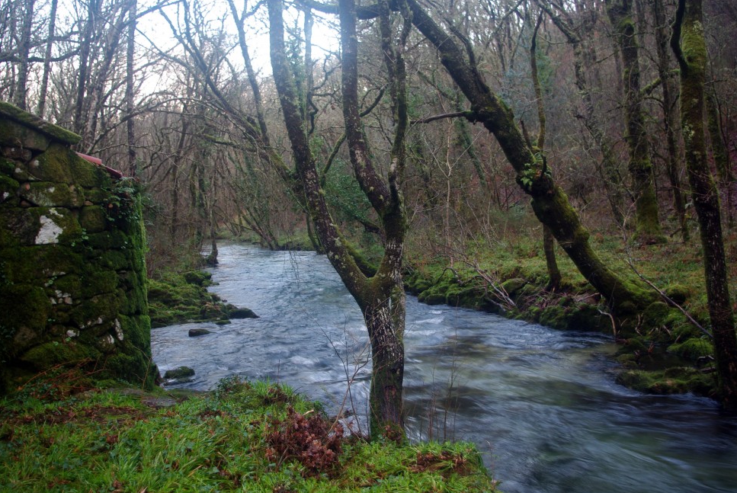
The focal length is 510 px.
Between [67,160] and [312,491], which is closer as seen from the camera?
[312,491]

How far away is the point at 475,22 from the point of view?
60.6ft

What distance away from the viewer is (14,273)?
215 inches

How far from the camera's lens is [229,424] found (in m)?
4.62

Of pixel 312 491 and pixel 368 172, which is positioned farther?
pixel 368 172

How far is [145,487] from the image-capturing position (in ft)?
10.9

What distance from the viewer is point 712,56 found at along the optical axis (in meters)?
13.6

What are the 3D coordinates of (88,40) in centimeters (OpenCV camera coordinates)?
(-519, -380, 945)

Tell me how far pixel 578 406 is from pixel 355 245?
36.6 ft

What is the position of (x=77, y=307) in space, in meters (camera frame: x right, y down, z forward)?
(-3.36, 0.70, 5.90)

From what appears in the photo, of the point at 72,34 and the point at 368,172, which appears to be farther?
the point at 72,34

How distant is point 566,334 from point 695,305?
272cm

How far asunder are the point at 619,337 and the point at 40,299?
9.58 metres

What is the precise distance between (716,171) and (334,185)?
33.9ft

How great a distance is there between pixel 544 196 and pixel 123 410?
24.8ft

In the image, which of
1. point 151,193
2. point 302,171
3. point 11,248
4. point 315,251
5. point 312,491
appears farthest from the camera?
point 315,251

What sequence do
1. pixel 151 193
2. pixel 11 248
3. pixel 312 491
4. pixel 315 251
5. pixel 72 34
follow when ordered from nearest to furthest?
pixel 312 491 < pixel 11 248 < pixel 72 34 < pixel 151 193 < pixel 315 251

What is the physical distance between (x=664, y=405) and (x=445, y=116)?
17.3ft

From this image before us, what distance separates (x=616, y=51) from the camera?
11460 millimetres

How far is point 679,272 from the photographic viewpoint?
36.1ft

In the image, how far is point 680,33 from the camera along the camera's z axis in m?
6.31

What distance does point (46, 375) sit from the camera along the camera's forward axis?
5.43m

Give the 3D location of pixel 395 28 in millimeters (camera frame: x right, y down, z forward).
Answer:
(540, -4421, 10435)
